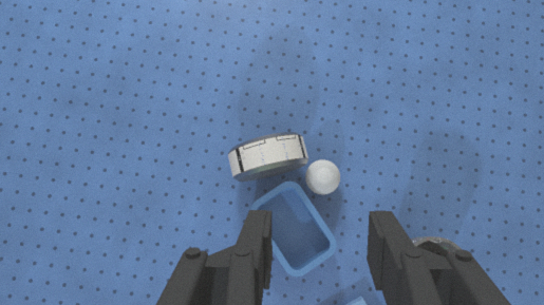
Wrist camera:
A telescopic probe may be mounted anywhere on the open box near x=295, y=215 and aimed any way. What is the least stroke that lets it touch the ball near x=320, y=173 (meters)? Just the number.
0.009
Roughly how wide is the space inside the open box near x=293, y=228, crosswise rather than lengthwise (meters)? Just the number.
0.050
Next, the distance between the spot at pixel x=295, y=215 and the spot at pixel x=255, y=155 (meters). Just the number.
0.106
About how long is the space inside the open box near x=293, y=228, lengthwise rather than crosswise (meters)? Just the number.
0.080
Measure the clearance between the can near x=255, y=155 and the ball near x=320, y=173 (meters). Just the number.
0.007
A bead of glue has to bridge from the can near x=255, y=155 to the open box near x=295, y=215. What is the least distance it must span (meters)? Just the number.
0.013
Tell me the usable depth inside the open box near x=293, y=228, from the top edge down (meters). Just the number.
0.034
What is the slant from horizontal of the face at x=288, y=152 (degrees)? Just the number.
30
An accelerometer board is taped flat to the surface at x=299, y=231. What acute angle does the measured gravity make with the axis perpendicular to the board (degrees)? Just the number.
0
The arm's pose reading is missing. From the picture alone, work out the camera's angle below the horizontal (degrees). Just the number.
81
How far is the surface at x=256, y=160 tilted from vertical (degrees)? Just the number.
71
